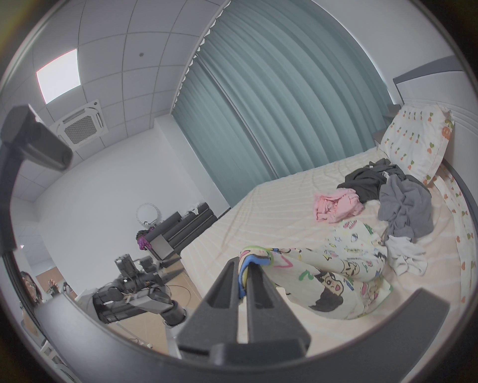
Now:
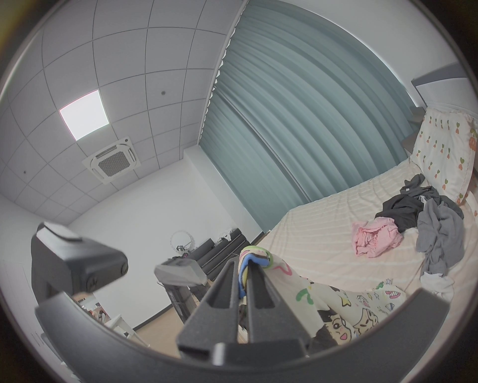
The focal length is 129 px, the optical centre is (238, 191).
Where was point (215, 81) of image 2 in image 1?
[198, 49]
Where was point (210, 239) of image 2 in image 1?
[177, 213]
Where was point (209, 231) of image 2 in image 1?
[176, 204]
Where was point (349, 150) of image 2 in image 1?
[320, 133]
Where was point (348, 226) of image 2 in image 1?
[310, 197]
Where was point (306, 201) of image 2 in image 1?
[274, 178]
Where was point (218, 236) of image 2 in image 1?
[185, 209]
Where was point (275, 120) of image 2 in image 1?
[253, 94]
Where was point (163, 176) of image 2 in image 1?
[130, 146]
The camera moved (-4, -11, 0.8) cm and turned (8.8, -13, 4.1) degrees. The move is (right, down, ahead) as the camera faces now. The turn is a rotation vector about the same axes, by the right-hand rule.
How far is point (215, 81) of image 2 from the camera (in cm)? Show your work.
In image 1: (198, 49)
Lens distortion: too large to triangulate
Estimated depth ≈ 185.9 cm
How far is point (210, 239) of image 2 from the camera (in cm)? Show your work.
In image 1: (177, 213)
Lens distortion: small
Corrected for the turn = (177, 213) rotated by (-8.8, 13, -4.1) degrees = (211, 235)
Shift in y = 235 − 239 = -4 px, too small to triangulate
Estimated depth ≈ 261.9 cm
